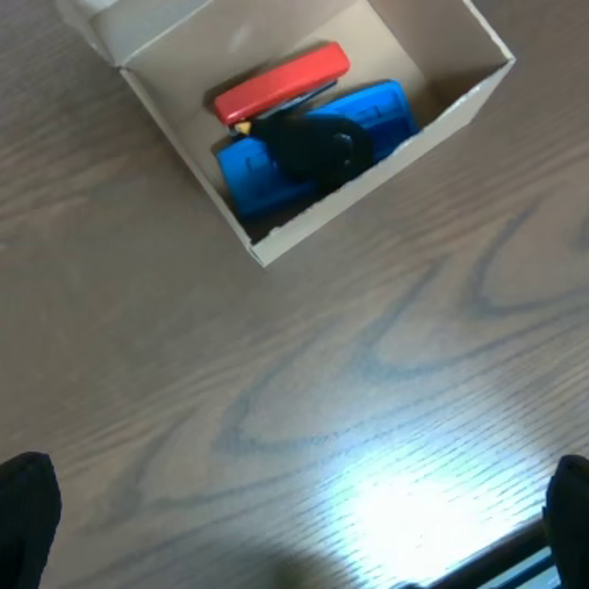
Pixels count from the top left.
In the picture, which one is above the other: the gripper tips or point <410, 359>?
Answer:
point <410, 359>
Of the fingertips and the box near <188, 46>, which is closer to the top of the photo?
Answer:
the box near <188, 46>
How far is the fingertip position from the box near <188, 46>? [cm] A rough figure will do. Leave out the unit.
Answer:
32
